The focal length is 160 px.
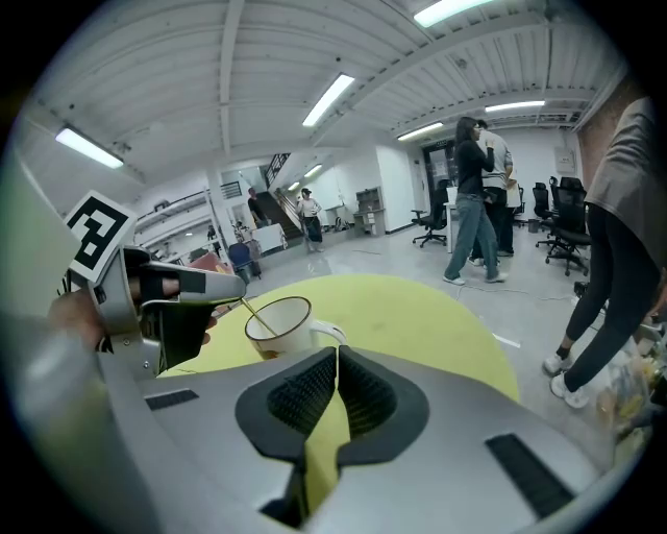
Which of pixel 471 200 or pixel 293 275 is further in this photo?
pixel 293 275

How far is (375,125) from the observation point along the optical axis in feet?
11.478

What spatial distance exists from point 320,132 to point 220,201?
2.970 m

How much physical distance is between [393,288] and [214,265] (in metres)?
1.826

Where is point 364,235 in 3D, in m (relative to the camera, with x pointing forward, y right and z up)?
(5.128, 0.917, 1.103)

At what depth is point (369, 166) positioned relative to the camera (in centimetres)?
419.5

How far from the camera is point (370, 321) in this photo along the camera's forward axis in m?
0.312

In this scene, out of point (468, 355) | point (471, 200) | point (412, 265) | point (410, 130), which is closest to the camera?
point (468, 355)

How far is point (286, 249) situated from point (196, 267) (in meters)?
2.972

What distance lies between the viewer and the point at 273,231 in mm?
3925

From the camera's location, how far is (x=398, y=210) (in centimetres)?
456.4

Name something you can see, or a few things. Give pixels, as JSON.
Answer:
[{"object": "cup", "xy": [283, 328]}]

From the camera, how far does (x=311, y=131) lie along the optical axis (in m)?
3.341

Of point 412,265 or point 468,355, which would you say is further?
point 412,265

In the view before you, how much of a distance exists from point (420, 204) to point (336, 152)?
356.2cm

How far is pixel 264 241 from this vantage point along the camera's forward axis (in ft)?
12.586

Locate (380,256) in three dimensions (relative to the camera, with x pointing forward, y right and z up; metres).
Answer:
(3.036, 0.872, 0.244)

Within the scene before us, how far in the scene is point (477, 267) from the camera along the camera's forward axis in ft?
5.750
